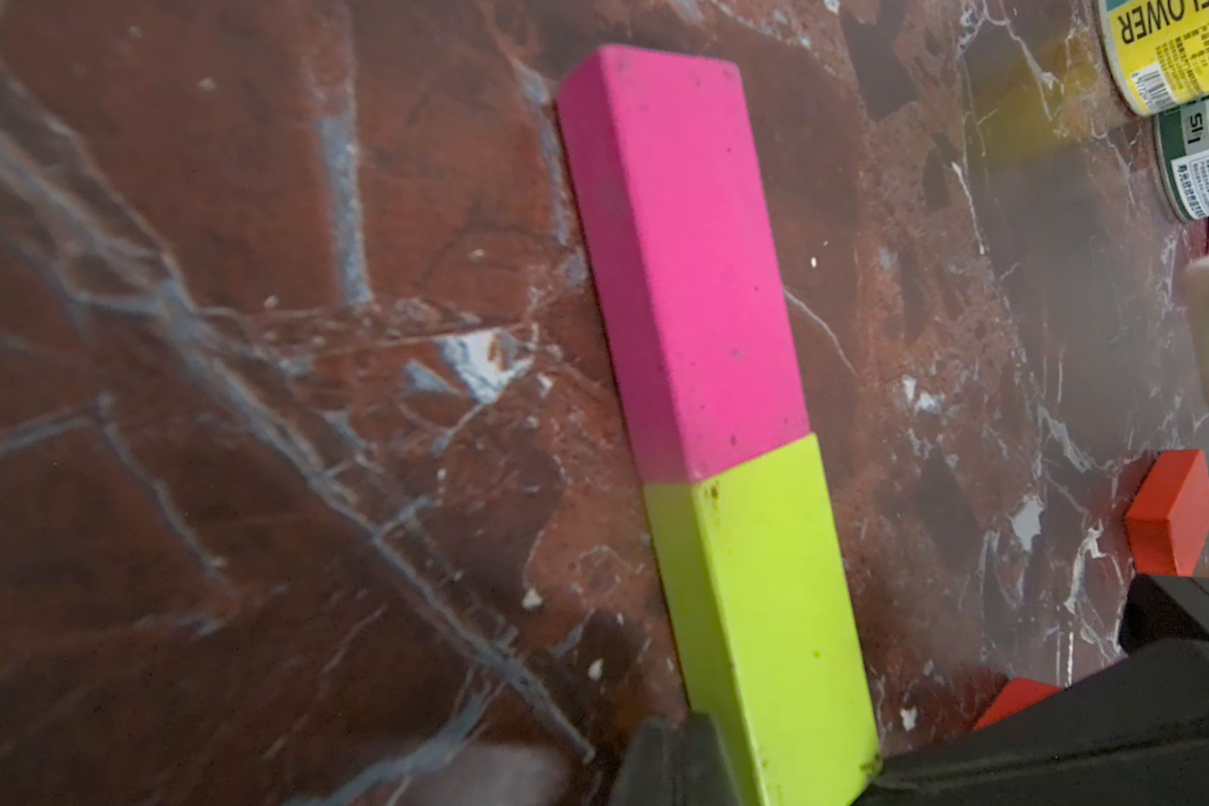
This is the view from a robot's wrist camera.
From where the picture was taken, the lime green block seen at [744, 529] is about 9.5 centimeters away.
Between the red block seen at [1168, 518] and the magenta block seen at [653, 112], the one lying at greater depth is the red block.
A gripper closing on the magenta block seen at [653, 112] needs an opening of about 3.0 centimeters.
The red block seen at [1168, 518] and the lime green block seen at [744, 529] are 21.8 centimeters apart.
